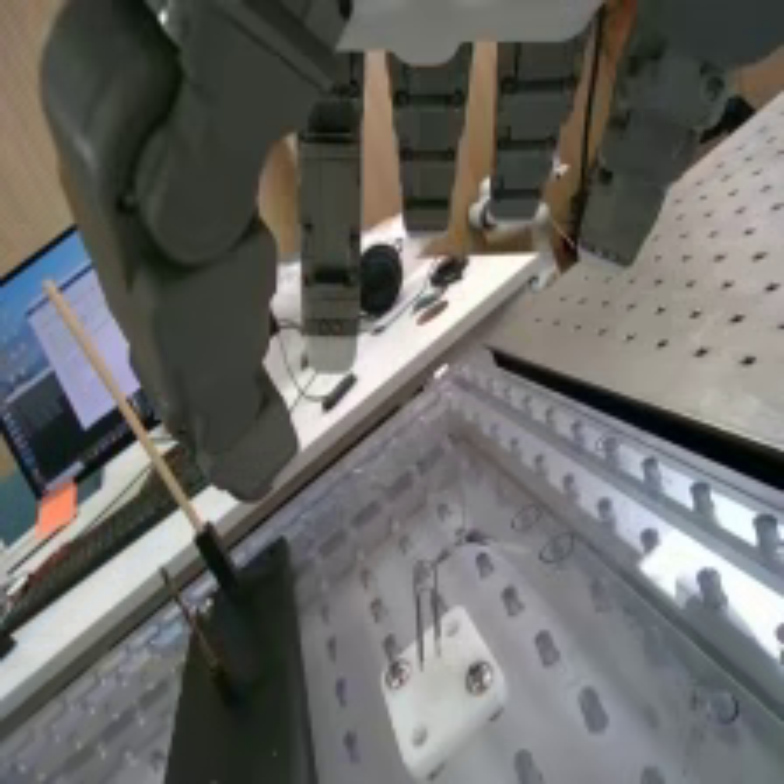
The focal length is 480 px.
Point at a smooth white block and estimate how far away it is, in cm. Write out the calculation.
Pixel: (439, 705)
Opposite edges: (404, 654), (474, 732)
Apparent span = sqrt((474 - 404)^2 + (732 - 654)^2) = 105 px
Real span: about 3.8 cm
Distance from the camera = focal length * real span / apparent span = 480 * 3.8 / 105 = 17.4 cm
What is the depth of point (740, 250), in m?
0.298
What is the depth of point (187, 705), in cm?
24.5
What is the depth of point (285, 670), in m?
0.226
